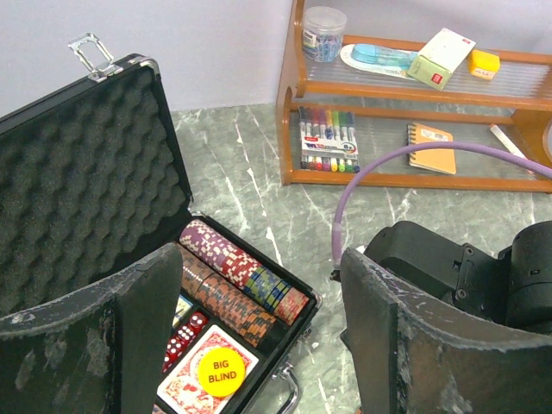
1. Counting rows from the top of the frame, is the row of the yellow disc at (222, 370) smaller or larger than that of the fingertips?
larger
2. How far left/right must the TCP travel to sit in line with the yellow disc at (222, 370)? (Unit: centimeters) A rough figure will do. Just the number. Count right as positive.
-5
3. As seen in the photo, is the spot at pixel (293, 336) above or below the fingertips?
below
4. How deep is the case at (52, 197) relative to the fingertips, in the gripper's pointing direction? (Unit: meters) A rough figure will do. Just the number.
0.14
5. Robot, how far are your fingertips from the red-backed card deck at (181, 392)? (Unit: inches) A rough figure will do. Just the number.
12
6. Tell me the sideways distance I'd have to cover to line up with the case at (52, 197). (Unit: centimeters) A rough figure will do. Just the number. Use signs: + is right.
-20
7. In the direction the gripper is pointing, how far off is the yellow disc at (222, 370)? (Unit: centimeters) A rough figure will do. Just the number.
3
